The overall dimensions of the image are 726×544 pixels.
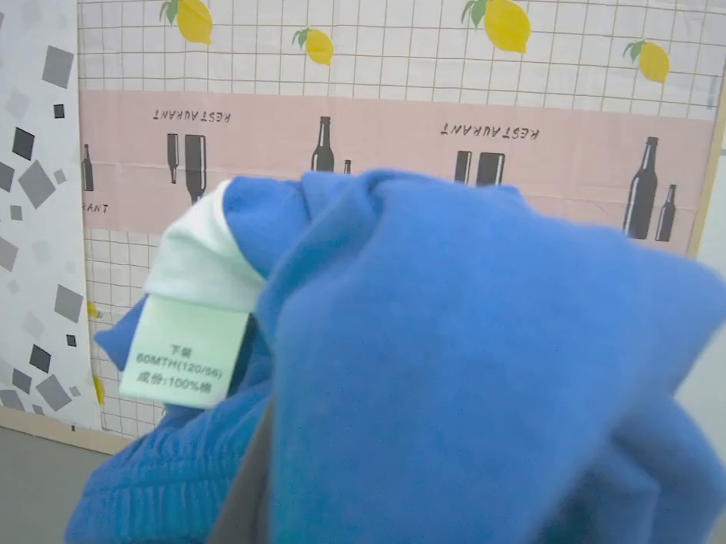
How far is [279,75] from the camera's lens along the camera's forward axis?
2.251ft

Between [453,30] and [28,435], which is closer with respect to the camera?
[453,30]

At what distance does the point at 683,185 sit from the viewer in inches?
26.83

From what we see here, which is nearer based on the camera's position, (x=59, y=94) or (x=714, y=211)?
(x=59, y=94)

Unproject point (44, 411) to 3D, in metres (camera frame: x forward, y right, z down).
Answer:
(0.948, -0.870, 0.387)

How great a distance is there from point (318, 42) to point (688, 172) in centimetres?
70.9

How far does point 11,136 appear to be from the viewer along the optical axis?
0.755m

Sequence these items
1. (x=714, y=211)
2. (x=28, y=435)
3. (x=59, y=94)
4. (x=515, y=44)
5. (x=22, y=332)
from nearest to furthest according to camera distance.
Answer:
(x=515, y=44), (x=59, y=94), (x=714, y=211), (x=22, y=332), (x=28, y=435)

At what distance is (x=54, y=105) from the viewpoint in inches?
28.69

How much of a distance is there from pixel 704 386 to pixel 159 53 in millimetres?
1422

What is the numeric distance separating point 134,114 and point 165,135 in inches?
3.17

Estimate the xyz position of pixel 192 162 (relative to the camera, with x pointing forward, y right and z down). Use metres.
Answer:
(0.739, -0.352, -0.228)

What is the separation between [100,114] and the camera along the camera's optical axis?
2.388ft

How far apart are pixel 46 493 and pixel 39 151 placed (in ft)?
2.649

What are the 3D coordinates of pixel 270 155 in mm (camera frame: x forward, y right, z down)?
(723, -185, -235)

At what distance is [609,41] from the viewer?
0.638 meters

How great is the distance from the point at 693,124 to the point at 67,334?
4.594ft

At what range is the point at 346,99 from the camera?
2.263ft

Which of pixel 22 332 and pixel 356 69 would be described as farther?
pixel 22 332

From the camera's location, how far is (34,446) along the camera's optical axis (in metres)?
0.950

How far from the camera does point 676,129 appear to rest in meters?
0.663

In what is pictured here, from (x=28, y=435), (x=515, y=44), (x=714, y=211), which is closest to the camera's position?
(x=515, y=44)

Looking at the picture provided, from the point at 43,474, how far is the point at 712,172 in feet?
5.233
